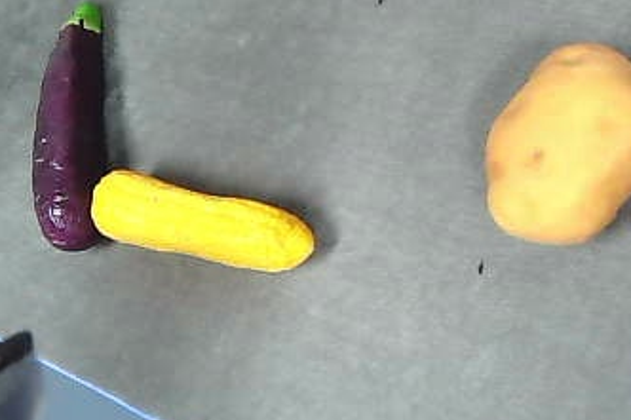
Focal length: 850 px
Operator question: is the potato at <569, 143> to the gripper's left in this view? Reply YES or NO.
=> NO.
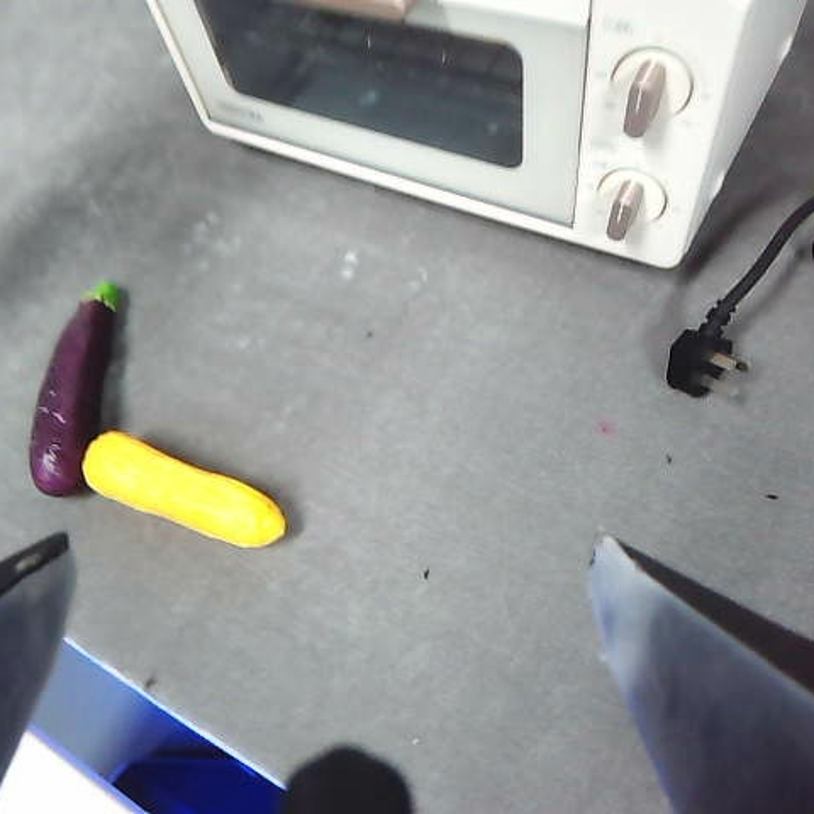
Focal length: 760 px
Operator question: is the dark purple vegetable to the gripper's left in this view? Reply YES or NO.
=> YES.
